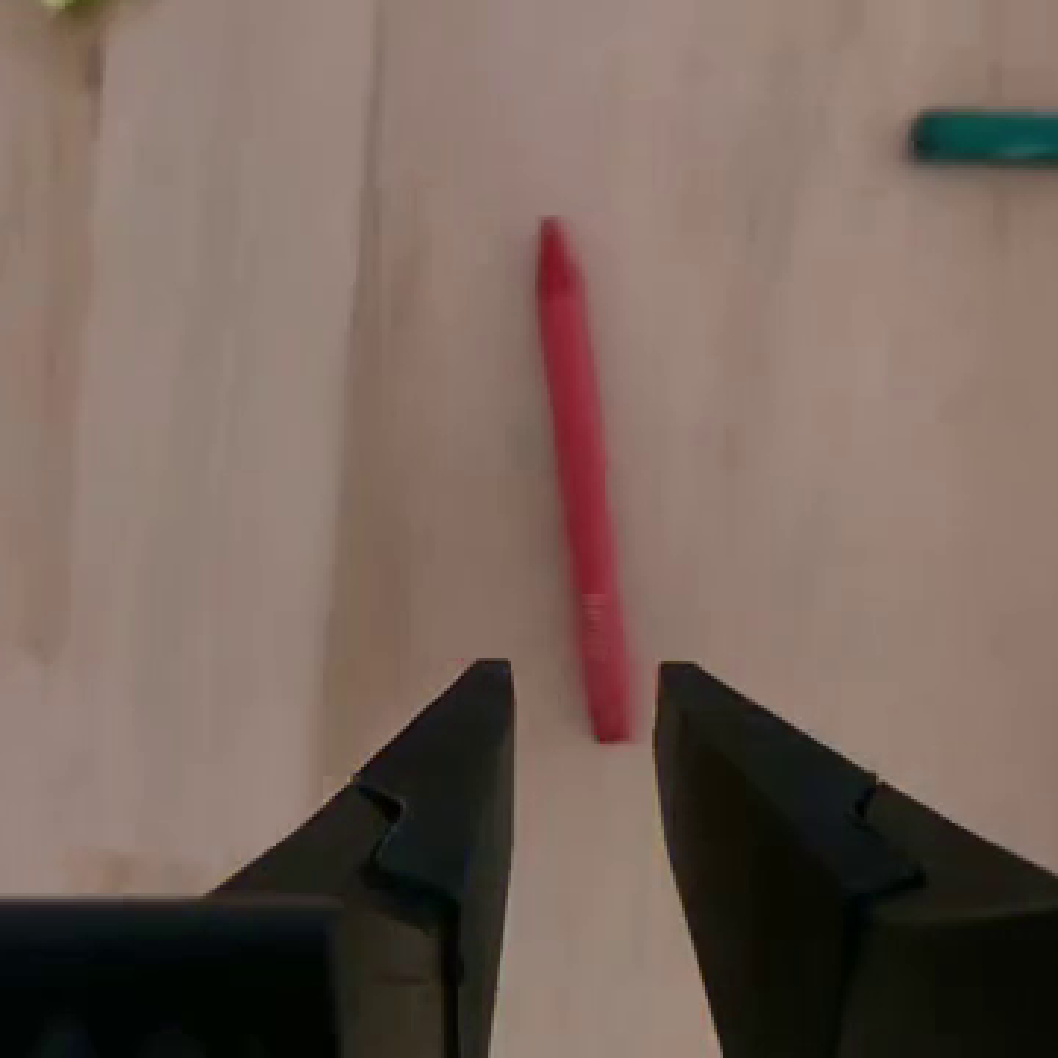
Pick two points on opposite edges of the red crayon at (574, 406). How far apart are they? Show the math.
Physical span ≈ 8.8 cm
Opposite edges: (551, 218), (616, 740)
Span in pixels = √((616 - 551)² + (740 - 218)²) = 526 px
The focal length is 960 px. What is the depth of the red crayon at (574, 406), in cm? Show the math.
Depth = focal length · physical span / span in pixels = 960 · 8.8 / 526 = 16.1 cm
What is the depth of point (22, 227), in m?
0.161
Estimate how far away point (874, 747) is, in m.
0.164
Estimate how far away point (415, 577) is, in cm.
16.3
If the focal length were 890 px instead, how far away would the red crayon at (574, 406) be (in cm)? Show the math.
Depth = focal length · physical span / span in pixels = 890 · 8.8 / 526 = 14.9 cm
